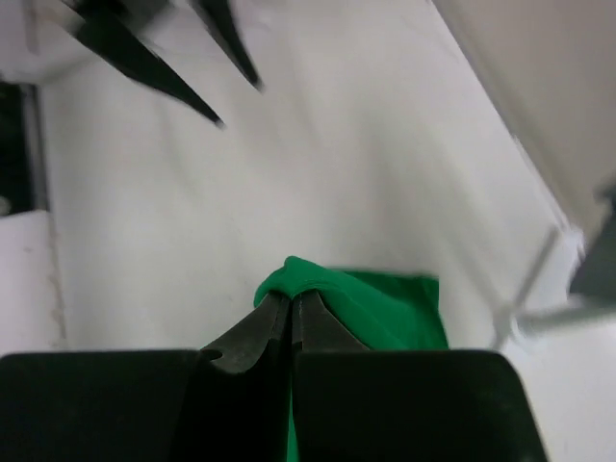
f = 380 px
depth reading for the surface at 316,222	516 mm
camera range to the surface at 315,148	560 mm
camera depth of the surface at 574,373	496 mm
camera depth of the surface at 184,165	515 mm
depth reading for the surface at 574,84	550 mm
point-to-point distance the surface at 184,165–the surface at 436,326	395 mm
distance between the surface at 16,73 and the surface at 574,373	856 mm
